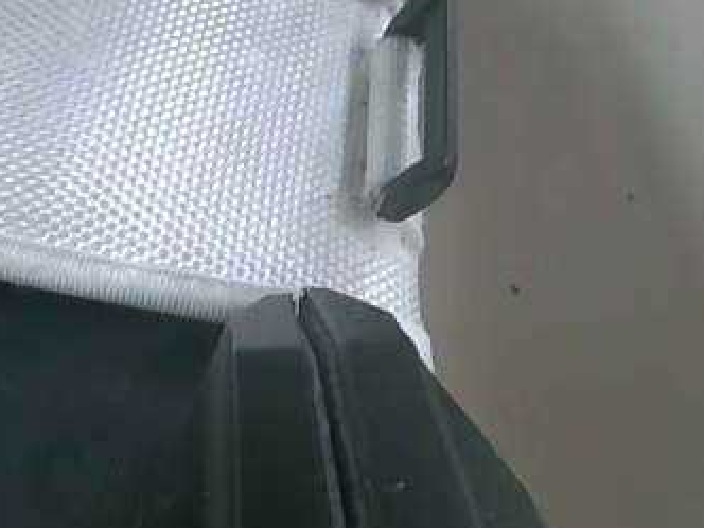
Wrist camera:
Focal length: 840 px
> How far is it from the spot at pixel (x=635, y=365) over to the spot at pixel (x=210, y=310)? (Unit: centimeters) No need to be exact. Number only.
9
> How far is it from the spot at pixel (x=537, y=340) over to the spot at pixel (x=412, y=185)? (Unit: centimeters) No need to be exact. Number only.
5
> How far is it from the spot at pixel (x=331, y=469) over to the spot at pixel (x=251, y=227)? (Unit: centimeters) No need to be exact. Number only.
5
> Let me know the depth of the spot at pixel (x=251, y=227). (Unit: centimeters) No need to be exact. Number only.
11
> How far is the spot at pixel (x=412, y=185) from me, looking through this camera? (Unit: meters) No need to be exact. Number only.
0.12
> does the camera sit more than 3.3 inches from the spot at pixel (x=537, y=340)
yes
